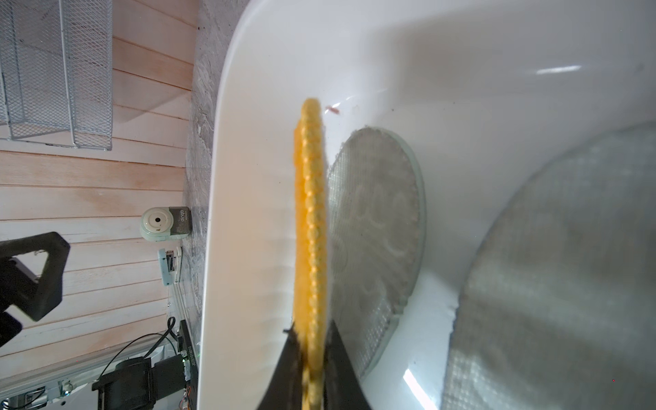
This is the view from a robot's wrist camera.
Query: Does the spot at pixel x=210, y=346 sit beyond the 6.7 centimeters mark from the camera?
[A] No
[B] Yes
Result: B
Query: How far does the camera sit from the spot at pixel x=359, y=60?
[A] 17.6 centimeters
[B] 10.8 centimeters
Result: B
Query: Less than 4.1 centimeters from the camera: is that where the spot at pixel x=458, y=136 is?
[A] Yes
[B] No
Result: B
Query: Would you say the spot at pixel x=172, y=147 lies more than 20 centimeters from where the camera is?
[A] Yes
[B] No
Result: A
